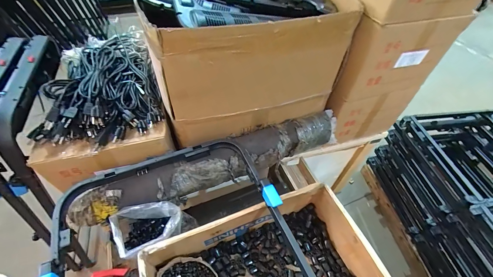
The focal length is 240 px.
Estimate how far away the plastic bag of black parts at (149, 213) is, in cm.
66.2
